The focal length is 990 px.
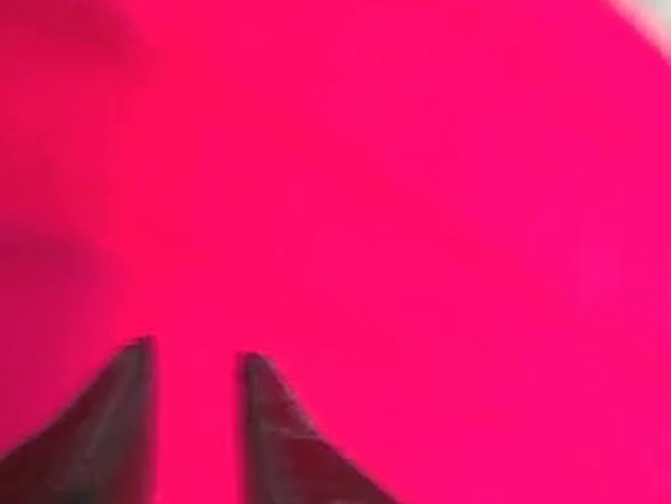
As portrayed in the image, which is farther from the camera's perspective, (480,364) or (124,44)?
(480,364)

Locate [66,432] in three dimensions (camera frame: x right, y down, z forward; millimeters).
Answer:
(-29, 19, 104)

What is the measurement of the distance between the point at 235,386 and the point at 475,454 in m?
0.098

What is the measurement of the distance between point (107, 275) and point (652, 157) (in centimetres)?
17.7

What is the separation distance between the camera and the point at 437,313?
0.282m

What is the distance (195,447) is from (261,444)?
14.5 cm

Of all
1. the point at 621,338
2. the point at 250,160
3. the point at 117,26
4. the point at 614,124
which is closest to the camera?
the point at 117,26

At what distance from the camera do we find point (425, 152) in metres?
0.258

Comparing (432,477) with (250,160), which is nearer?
(250,160)

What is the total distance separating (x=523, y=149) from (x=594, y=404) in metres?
0.105

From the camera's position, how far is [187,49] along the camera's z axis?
0.207 meters

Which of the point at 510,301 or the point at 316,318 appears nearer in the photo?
the point at 316,318

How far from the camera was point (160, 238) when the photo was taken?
221 mm

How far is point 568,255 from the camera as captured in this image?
0.997ft

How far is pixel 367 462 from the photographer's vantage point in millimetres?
283

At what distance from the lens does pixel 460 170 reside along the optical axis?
0.268 meters

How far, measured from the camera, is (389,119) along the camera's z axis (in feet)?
0.812

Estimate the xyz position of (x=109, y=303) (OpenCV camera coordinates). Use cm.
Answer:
(-5.1, 1.2, 21.8)

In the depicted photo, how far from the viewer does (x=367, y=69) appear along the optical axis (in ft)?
0.778

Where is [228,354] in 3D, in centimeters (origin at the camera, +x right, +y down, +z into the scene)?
(-2.7, 2.5, 24.2)

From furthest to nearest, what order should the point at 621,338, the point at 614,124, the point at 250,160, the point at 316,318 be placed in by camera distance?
the point at 621,338, the point at 614,124, the point at 316,318, the point at 250,160

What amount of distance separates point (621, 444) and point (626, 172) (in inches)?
4.13
